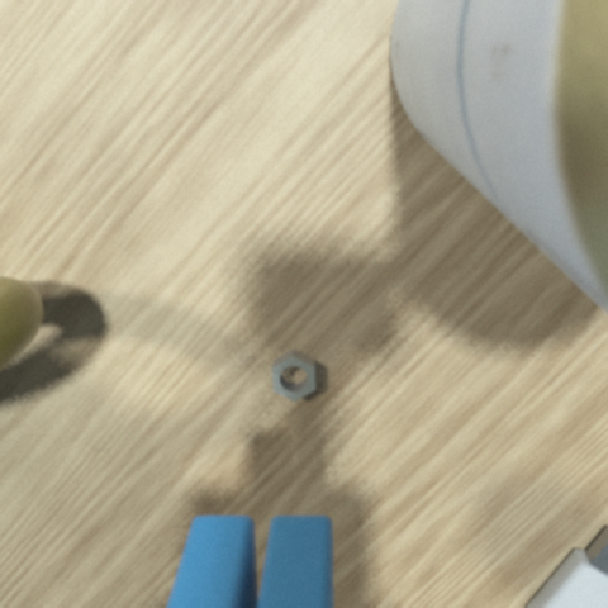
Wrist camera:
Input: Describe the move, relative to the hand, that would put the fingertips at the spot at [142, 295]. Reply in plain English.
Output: Relative to the gripper's fingertips, the spot at [142, 295] is positioned 3.5cm left, 1.2cm up and 8.0cm forward.
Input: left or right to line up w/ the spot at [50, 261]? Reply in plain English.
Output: With respect to the fingers, the spot at [50, 261] is located on the left.
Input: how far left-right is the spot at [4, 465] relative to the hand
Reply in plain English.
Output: Centering the tool tip on the spot at [4, 465] calls for a sideways translation of 7.1cm left.
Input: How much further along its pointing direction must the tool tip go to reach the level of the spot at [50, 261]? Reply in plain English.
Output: The forward offset of the spot at [50, 261] from the gripper's fingertips along the approach axis is 8.0cm.
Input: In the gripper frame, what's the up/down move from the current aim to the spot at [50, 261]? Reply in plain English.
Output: In the wrist camera image, the vertical offset of the spot at [50, 261] from the gripper's pointing line is 2.0cm up.
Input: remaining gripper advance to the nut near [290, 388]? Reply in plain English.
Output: Along the tool axis, the nut near [290, 388] sits beyond the tool tip by 7.7cm.
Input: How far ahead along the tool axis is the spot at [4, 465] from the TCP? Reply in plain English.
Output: The along-axis distance from the fingertips to the spot at [4, 465] works out to 7.7cm.
